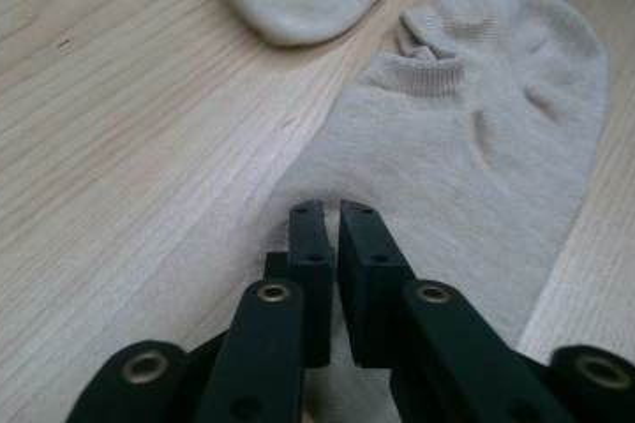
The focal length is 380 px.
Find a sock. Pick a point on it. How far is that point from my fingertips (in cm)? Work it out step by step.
Where the fingertips would meet: at (327, 233), depth: about 11.2 cm
Sock: at (455, 140), depth: about 13.0 cm
Ahead = object depth - fingertip depth = 13.0 - 11.2 = 1.8 cm
Right of the fingertips: about 4.6 cm
Down from the fingertips: about -3.1 cm
Total distance = sqrt(ahead^2 + right^2 + down^2) = sqrt(1.8^2 + 4.6^2 + (-3.1)^2) = 5.8 cm
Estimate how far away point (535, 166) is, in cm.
12.8
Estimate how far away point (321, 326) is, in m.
0.075
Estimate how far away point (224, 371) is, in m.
0.052
